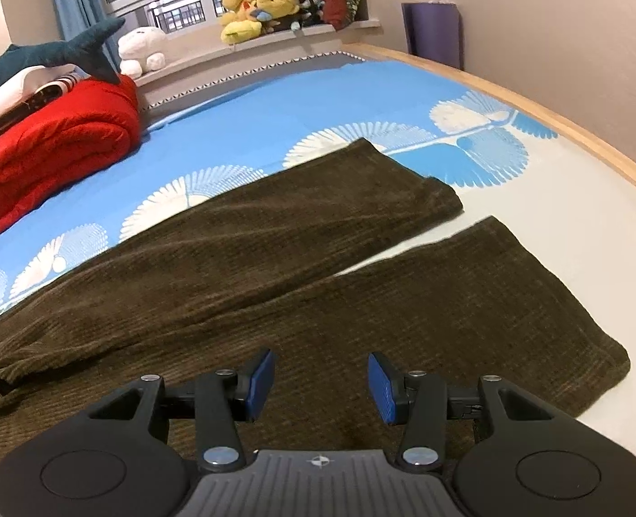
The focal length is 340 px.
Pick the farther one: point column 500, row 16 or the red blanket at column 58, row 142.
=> point column 500, row 16
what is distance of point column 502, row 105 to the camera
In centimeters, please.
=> about 62 centimeters
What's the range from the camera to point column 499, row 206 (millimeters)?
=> about 407 millimeters
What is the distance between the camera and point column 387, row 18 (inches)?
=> about 46 inches
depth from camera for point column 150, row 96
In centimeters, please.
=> about 116 centimeters
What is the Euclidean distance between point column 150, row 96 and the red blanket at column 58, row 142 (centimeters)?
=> about 61 centimeters
